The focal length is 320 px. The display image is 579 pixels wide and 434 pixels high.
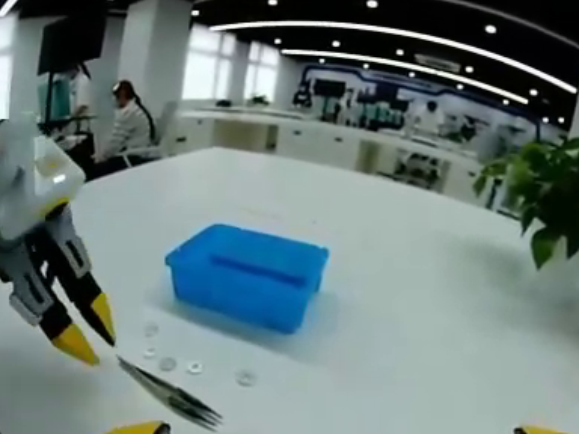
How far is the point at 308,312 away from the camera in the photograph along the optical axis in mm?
358

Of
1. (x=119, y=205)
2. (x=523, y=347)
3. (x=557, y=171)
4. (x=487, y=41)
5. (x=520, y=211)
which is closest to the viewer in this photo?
(x=523, y=347)

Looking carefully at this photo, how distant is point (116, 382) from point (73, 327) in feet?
0.218

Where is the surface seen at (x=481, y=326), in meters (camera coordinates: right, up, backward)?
(0.255, -0.140, -0.350)

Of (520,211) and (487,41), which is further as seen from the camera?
(487,41)

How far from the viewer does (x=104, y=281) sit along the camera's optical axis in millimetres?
375

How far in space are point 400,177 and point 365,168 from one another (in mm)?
1639

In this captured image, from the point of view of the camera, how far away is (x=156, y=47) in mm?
3662

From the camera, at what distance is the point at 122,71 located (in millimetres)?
3828

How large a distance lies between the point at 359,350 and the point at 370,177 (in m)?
0.858

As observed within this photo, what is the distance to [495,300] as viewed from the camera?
41.2cm

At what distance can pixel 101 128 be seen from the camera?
2.325 m

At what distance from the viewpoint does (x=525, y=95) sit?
4.191 meters

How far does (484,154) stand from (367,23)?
2.900m

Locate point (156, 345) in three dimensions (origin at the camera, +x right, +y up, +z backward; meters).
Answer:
(-0.139, -0.122, -0.283)

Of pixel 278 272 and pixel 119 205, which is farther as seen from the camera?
pixel 119 205

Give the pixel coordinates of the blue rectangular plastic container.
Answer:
(248, 275)

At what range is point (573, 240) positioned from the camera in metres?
0.346
